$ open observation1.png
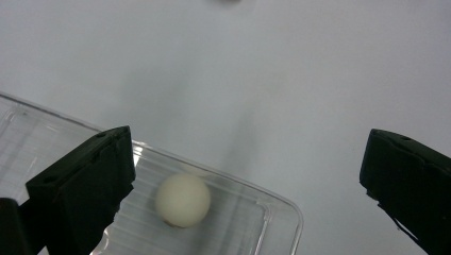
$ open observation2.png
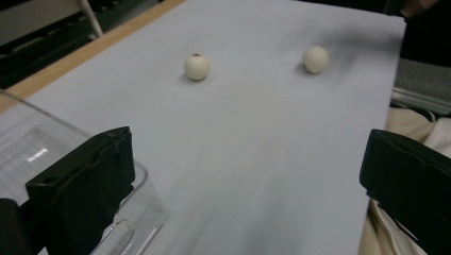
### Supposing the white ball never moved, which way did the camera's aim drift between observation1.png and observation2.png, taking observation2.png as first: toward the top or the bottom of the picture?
the top

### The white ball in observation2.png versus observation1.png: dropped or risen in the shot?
risen

